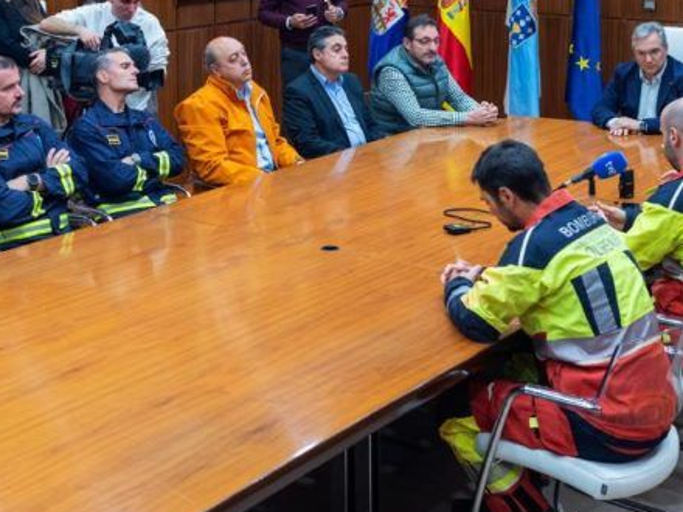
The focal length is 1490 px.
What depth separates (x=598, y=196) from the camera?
18.4ft

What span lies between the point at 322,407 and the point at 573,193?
2491 mm

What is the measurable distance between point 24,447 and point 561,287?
56.1 inches

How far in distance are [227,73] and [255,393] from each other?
3.05 meters

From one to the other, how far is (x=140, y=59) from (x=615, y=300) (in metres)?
3.68

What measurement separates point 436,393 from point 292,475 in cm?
64

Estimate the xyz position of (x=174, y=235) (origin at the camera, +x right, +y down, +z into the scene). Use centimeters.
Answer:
(-55, -7, 494)

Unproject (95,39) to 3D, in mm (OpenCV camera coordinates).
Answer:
(-1182, -1043, 7116)

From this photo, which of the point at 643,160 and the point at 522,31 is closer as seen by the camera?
the point at 643,160

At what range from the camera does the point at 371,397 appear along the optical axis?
3451mm

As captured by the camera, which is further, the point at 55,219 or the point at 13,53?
the point at 13,53

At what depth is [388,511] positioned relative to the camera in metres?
4.63

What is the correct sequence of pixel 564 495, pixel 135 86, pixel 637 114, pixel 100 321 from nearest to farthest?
1. pixel 100 321
2. pixel 564 495
3. pixel 135 86
4. pixel 637 114

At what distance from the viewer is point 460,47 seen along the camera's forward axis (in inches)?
370

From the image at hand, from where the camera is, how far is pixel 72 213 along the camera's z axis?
565 centimetres

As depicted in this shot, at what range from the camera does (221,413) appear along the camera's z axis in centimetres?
330

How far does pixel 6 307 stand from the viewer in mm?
4061

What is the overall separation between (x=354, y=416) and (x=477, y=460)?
80 cm

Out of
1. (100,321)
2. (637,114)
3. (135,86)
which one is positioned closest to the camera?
(100,321)

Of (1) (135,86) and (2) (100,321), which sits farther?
(1) (135,86)

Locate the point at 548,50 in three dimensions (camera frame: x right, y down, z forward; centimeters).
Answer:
(136, -136, 998)

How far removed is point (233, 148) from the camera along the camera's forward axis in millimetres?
6376

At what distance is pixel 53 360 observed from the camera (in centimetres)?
363
